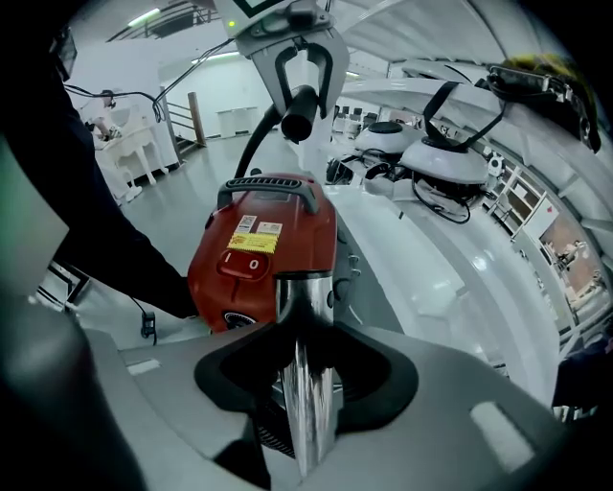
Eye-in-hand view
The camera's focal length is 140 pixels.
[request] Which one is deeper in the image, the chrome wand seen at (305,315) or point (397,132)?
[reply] Point (397,132) is deeper.
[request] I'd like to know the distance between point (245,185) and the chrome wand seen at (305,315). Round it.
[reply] Around 7in.
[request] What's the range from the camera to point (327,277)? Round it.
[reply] Approximately 3in.
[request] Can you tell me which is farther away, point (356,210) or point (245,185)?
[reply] It would be point (356,210).
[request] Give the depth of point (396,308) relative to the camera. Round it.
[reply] Looks like 24in.
